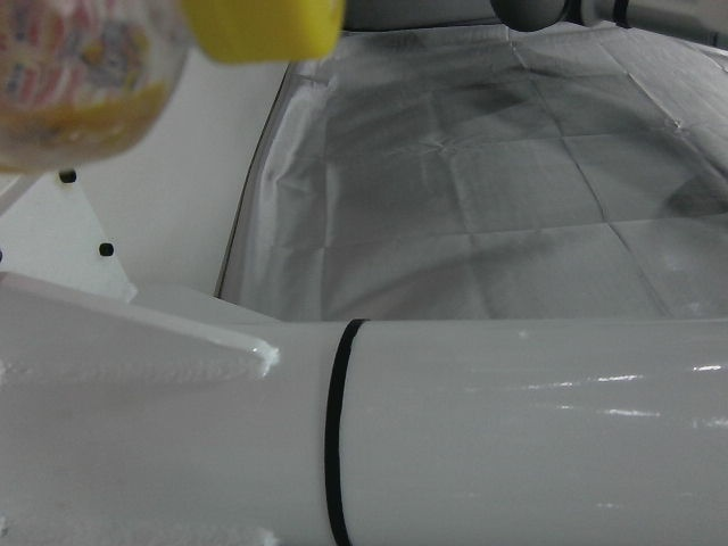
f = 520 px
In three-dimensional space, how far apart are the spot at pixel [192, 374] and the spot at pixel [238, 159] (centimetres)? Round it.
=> 46 cm.
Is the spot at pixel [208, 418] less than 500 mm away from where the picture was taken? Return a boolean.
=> True
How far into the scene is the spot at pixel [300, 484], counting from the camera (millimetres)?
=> 241 mm.
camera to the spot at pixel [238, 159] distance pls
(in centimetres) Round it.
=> 67 cm.
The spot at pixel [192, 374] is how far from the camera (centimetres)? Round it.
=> 26 cm.
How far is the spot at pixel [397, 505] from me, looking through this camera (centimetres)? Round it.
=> 24 cm.
